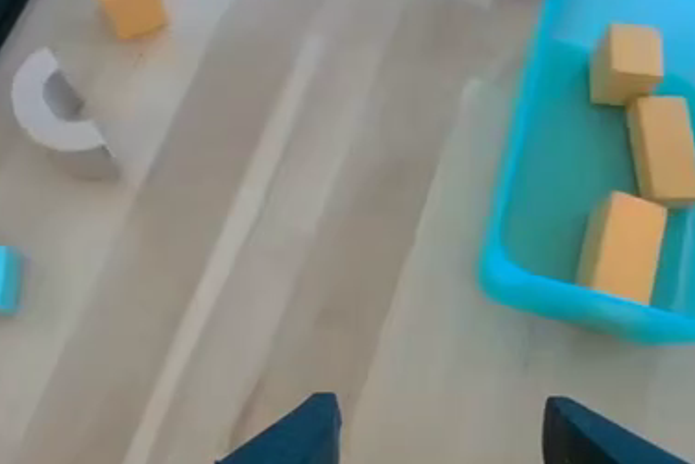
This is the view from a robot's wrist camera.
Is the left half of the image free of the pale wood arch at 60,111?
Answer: no
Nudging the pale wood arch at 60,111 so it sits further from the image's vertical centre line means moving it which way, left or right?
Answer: left
